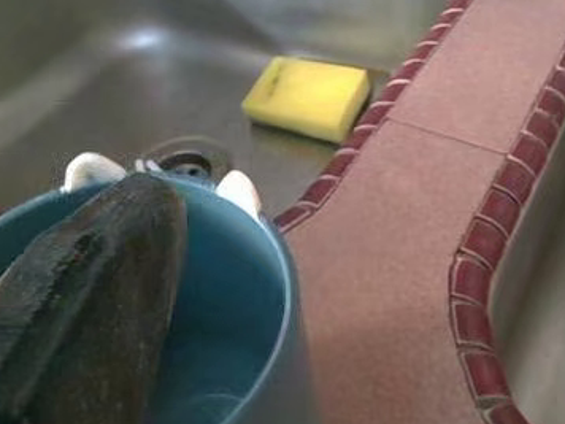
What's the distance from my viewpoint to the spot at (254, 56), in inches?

The camera is 23.9 in from the spot at (254, 56).

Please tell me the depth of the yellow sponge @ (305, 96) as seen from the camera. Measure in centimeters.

The depth is 54.3 cm.

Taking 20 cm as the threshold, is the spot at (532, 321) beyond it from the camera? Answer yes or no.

yes

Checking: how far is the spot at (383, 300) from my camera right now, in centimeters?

24.3 cm or so.

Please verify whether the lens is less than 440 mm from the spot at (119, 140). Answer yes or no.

no

